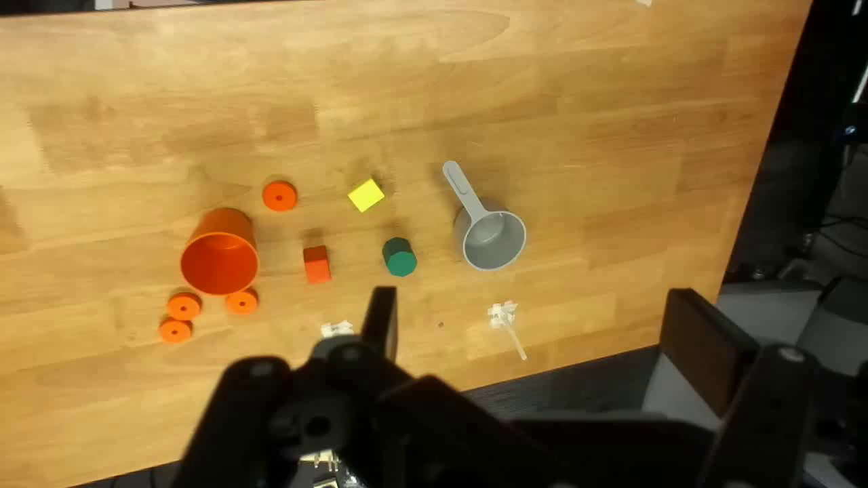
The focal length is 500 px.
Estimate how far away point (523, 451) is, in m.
0.076
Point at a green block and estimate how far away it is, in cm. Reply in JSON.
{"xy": [400, 257], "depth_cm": 62.3}
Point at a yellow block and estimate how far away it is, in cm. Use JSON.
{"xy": [366, 195], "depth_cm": 58.2}
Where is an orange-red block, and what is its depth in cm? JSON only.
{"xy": [317, 264], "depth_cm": 60.0}
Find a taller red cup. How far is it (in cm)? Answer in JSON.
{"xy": [220, 260], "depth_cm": 57.2}
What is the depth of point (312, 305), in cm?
66.8
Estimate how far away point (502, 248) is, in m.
0.672
